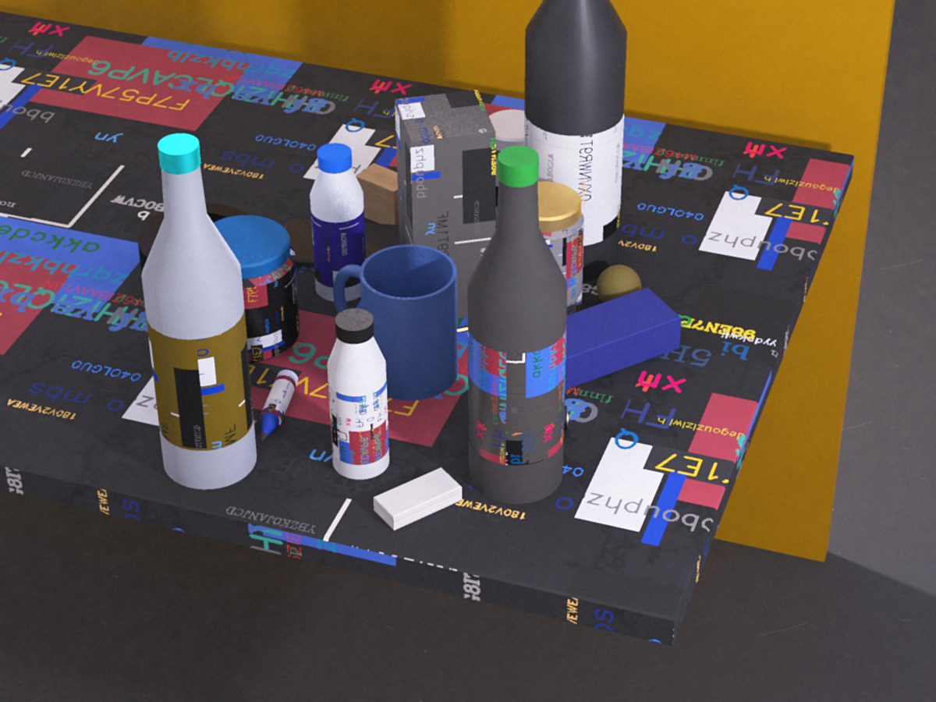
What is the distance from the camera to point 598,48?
1.852m

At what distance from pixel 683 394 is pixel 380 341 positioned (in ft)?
0.860

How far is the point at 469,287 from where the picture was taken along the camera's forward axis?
5.439 feet

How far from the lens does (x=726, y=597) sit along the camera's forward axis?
99.47 inches

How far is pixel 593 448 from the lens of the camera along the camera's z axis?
70.86 inches

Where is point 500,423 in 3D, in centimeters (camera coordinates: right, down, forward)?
(2.5, 5.7, 169.8)

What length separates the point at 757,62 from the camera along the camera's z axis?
7.284 ft

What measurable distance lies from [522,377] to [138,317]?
44.2 centimetres

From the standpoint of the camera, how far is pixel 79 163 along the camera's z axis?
2160 mm

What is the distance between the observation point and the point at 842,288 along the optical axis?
2.344 meters

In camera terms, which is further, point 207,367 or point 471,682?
point 471,682

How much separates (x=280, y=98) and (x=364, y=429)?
0.621 metres

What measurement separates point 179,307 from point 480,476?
27.9cm

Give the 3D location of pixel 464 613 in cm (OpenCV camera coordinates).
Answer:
(-0.4, 30.1, 250.8)

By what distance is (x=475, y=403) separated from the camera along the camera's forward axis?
1.706 meters

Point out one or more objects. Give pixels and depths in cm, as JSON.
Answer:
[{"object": "ball", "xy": [617, 282], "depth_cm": 192.9}, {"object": "bottle", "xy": [516, 347], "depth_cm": 165.1}]

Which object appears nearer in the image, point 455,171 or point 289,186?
point 455,171

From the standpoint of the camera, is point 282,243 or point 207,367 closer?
point 207,367
